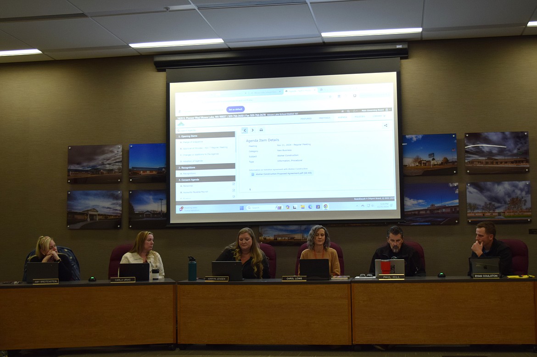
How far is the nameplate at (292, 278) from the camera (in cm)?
446.1
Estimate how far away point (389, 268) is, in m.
4.434
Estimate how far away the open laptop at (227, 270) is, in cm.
457.0
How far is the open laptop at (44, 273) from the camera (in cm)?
468.4
